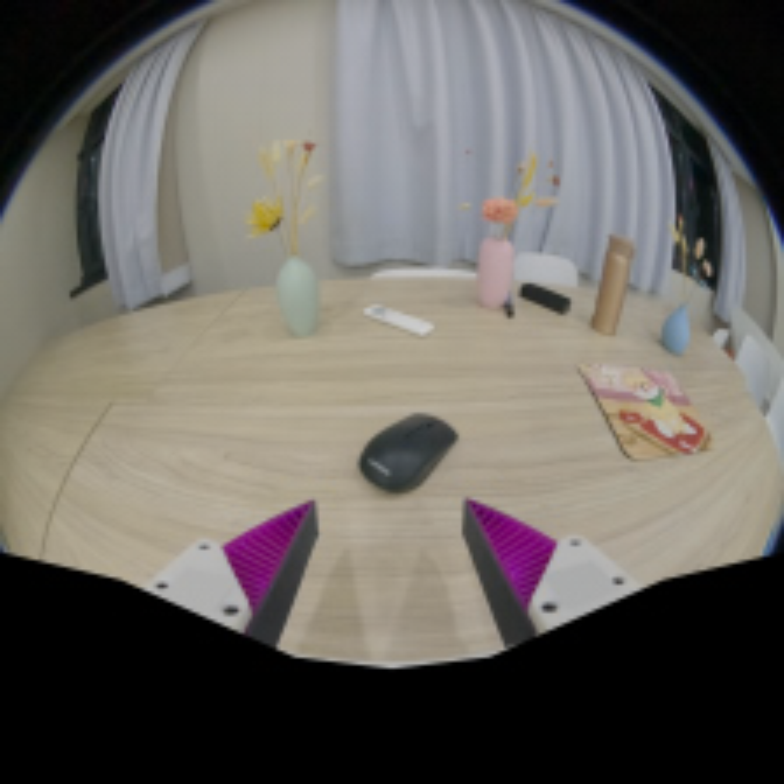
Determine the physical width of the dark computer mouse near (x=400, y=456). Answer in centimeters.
6 cm wide.
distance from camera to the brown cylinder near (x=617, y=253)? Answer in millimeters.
I'd estimate 423 mm.
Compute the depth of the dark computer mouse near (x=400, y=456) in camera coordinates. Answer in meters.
That's 0.26 m.
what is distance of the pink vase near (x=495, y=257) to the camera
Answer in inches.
21 in from the camera.
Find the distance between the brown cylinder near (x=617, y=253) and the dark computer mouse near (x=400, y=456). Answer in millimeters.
They're about 560 mm apart.
